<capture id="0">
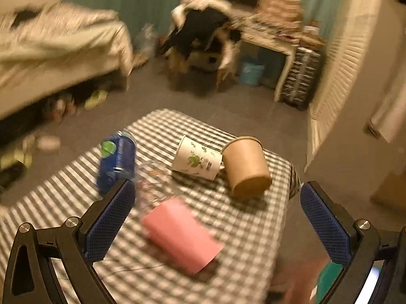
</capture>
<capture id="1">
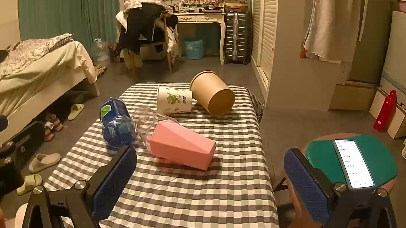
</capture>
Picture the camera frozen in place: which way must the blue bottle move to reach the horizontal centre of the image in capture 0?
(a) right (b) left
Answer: (a) right
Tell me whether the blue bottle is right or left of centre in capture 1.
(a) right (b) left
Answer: (b) left
